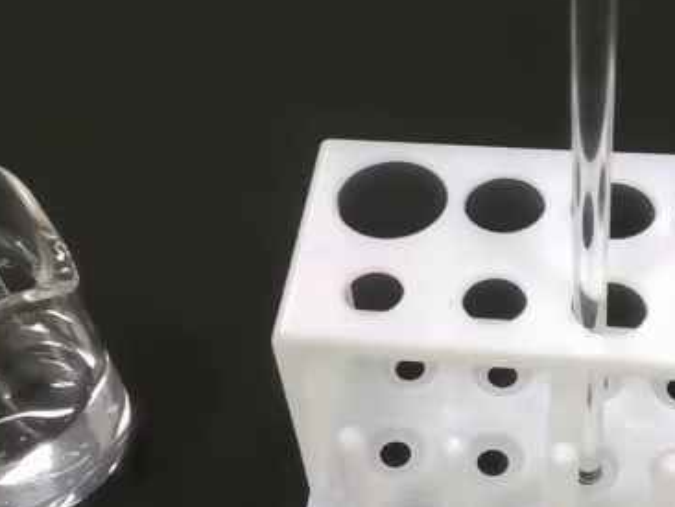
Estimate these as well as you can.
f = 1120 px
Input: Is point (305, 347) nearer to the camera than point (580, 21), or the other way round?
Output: point (580, 21)
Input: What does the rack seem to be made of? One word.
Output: Plastic
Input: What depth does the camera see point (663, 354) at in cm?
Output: 26.0 cm
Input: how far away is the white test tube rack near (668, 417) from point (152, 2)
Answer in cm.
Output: 29.7 cm
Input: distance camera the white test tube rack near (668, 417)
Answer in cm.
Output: 34.4 cm
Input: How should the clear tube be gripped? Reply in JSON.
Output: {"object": "clear tube", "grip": "gentle pinch on the part above the rack", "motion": "lift slowly straight up along the tube", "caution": "may be fragile; avoid sideways force"}
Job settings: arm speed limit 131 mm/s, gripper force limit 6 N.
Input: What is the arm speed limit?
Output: 131 mm/s
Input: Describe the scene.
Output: A white rack with round holes stands on a dark surface, with a clear tube upright in one of its holes. At the left edge, part of a clear glass container is visible.
